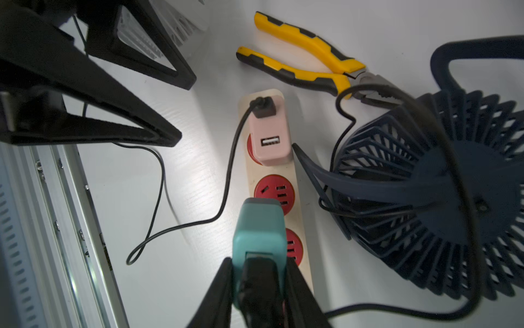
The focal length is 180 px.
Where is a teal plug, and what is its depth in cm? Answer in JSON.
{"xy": [259, 238], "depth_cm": 8.5}
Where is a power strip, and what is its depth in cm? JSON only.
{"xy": [259, 171], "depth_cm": 17.1}
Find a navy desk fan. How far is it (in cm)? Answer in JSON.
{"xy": [390, 175], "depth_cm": 12.2}
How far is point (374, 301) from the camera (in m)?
0.176
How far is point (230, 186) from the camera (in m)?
0.202
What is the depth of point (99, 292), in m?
0.221
